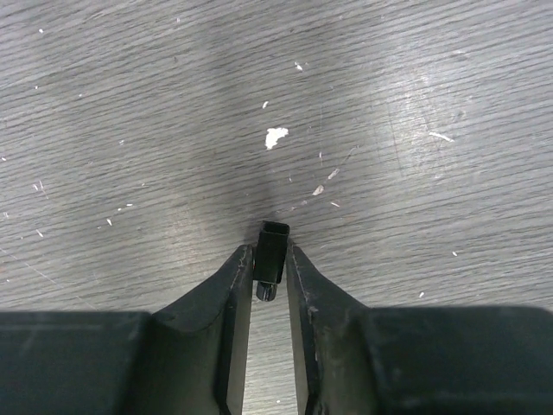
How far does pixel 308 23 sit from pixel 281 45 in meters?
0.012

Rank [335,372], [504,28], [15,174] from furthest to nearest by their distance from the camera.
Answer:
[15,174] > [504,28] > [335,372]

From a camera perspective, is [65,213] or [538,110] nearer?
[538,110]

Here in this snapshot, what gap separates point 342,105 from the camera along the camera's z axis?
13.0 cm

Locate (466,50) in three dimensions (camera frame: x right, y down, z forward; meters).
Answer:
(0.070, -0.058, 0.122)

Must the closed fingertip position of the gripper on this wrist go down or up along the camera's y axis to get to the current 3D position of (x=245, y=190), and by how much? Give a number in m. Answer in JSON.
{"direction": "up", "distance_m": 0.027}

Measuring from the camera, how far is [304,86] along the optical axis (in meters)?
0.129

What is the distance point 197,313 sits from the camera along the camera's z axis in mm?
77

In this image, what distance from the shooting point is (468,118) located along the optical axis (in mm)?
128

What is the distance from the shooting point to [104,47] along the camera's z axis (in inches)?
5.05

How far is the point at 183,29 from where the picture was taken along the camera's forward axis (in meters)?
0.125

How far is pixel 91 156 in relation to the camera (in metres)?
0.142

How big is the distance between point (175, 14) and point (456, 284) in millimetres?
160

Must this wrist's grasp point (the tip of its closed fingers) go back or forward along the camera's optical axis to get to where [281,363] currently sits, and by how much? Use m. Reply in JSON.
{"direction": "forward", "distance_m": 0.020}

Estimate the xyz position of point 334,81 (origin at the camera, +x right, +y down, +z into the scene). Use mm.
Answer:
(24, -49, 127)

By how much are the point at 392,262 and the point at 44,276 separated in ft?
0.535

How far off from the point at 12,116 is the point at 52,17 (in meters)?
0.043

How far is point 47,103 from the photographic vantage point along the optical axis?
0.446 feet

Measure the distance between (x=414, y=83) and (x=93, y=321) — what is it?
5.13 inches

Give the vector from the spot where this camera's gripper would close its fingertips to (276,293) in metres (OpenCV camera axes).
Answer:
(0.005, 0.020, 0.008)

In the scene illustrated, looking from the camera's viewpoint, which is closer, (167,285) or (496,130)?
(496,130)

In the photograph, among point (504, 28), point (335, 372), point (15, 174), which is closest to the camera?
point (335, 372)

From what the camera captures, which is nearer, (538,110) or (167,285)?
(538,110)

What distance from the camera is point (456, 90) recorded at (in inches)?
4.95

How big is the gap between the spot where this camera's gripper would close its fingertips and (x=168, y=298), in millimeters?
54

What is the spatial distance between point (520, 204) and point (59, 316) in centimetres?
16.2

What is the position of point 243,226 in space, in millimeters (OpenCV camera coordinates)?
(-12, 7, 148)
